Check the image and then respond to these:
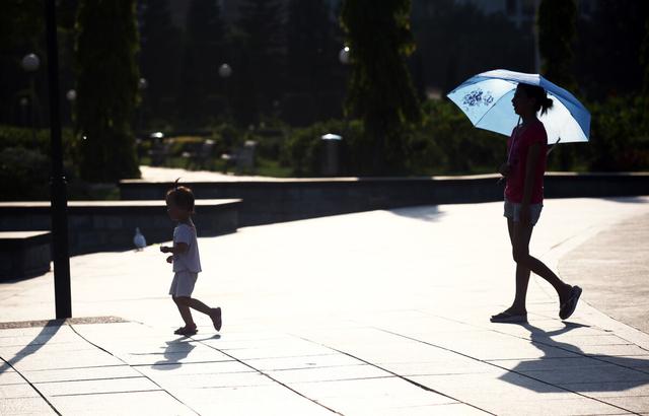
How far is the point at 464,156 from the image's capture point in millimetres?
28812

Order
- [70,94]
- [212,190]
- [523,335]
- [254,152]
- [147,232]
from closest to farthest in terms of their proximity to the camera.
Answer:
[523,335]
[147,232]
[212,190]
[254,152]
[70,94]

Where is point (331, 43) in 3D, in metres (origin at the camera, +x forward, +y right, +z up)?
(77.88, 0.44, 10.90)

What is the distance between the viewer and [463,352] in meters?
7.60

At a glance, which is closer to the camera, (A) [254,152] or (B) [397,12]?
(B) [397,12]

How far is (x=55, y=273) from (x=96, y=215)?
327 inches

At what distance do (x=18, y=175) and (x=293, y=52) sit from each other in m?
54.3

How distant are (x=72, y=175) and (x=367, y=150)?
6.77m

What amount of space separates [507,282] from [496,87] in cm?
245

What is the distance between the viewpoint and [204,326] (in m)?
9.22

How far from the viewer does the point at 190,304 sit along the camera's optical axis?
29.0ft

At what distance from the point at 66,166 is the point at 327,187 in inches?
360

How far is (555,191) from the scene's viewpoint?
74.0 ft

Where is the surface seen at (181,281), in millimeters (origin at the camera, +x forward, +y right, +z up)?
(8852, -1079, -553)

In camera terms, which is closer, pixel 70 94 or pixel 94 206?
pixel 94 206

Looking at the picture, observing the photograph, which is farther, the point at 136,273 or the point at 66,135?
the point at 66,135

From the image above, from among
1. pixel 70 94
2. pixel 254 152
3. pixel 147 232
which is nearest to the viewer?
pixel 147 232

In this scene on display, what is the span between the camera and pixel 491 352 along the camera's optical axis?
25.0ft

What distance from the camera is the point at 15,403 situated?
627 cm

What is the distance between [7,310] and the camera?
34.7 ft

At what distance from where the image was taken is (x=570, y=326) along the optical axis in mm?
8688

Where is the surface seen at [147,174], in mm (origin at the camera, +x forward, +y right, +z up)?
(31594, -4750, 912)

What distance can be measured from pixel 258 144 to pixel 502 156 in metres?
12.8
